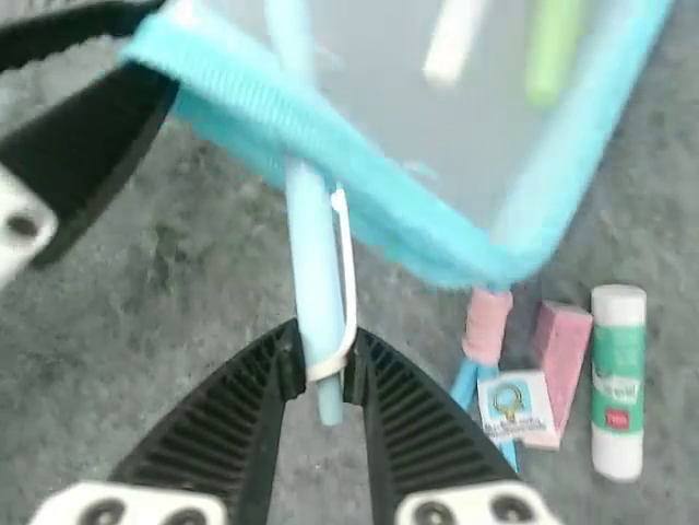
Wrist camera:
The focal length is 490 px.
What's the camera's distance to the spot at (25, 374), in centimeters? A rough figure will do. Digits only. 20
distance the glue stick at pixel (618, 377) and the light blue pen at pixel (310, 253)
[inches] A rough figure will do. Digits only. 6
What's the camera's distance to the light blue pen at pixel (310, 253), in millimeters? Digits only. 124
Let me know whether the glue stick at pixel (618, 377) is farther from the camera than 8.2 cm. yes
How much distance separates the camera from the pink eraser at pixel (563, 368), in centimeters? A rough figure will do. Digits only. 20
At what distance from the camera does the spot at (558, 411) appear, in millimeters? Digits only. 204
